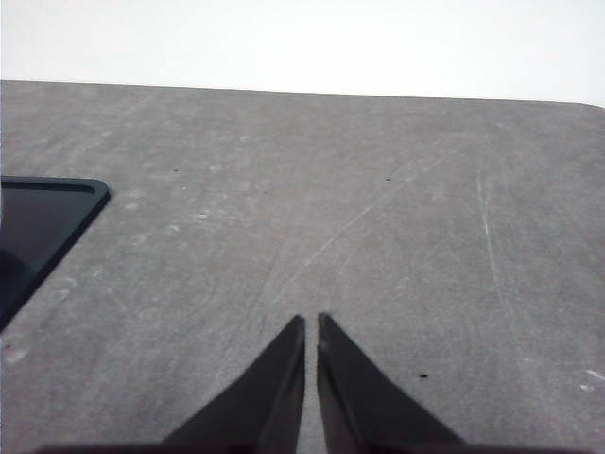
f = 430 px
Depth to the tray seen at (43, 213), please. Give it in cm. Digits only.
37.1
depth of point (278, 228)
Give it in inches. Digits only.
14.6
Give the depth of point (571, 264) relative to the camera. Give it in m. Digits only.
0.341
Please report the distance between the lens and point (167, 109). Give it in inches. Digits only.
23.9
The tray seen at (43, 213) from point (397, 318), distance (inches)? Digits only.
12.2
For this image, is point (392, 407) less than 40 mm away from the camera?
No
